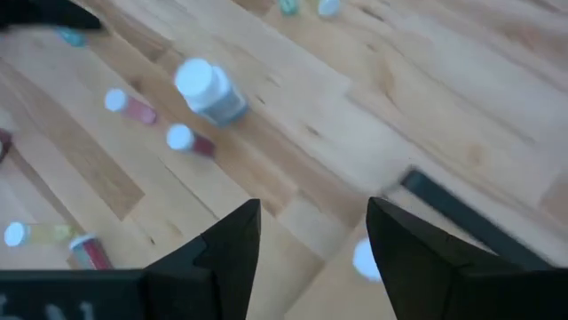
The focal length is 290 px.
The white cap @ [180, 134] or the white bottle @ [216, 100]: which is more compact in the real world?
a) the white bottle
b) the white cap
b

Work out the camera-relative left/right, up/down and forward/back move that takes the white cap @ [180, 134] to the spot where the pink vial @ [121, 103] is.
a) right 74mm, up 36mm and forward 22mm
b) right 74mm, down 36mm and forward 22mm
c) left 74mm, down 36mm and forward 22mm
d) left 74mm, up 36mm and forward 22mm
d

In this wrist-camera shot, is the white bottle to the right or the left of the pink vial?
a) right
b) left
a

